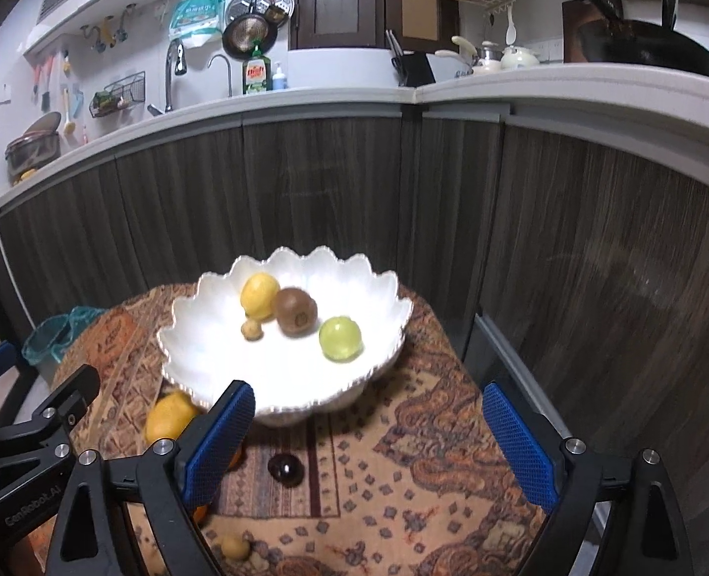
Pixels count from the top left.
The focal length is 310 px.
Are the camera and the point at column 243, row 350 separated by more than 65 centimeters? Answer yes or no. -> no
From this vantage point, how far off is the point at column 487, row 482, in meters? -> 0.201 meters
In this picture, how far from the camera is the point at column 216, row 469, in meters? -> 0.072 meters
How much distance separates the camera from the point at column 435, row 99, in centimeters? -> 52.7 centimeters
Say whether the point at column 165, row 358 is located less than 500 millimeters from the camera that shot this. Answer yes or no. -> yes
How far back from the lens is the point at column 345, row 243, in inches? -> 33.0 inches
